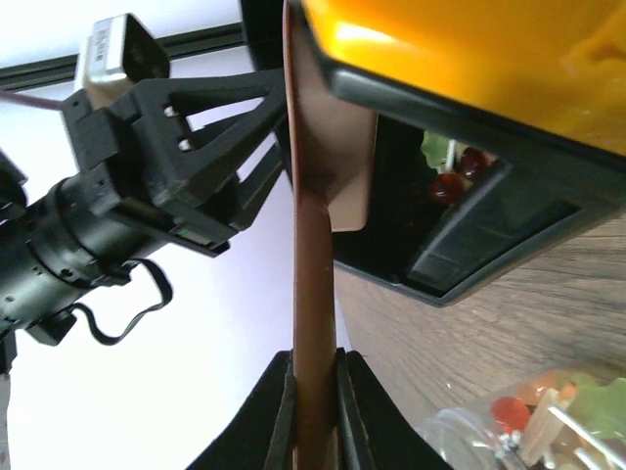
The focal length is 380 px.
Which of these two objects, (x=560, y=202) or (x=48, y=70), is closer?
(x=560, y=202)

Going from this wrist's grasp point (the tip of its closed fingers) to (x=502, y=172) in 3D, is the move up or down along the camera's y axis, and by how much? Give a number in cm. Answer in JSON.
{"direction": "up", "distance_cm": 4.8}

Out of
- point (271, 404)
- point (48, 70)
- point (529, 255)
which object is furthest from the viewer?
point (48, 70)

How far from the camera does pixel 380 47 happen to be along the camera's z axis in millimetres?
64

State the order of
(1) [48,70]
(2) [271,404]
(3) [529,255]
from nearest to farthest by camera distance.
(2) [271,404]
(3) [529,255]
(1) [48,70]

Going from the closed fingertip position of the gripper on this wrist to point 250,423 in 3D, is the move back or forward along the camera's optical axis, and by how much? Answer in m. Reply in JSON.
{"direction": "back", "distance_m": 0.035}

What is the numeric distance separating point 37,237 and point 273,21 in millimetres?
167

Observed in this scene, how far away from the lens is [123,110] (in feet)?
0.580

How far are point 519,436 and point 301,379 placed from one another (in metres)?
0.105

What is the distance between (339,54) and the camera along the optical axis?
0.224 feet

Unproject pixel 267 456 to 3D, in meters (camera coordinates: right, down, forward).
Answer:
(-0.006, 0.031, 0.053)

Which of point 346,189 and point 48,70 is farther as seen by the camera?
point 48,70

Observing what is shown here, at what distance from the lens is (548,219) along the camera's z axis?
9.3cm

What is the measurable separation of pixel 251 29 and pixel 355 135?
0.465 feet

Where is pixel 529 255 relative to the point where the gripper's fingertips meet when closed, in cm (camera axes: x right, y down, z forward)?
(6.0, -2.9, 1.2)

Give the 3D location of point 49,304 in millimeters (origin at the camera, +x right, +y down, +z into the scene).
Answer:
(-142, 37, 204)

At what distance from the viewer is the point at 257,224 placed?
68.4 centimetres

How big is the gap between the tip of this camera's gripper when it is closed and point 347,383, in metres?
0.023

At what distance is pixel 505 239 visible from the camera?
0.353 ft

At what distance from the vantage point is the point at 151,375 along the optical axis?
2.168 ft

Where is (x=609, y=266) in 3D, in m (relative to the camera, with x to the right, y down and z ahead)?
(0.092, 0.010, 0.116)

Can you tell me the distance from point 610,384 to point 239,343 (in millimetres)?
618

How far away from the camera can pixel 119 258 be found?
0.198 metres

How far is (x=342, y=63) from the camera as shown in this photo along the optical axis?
7.1 cm

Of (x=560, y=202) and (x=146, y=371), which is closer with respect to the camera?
(x=560, y=202)

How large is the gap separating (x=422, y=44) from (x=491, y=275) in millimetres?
89

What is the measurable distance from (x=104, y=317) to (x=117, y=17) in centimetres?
57.1
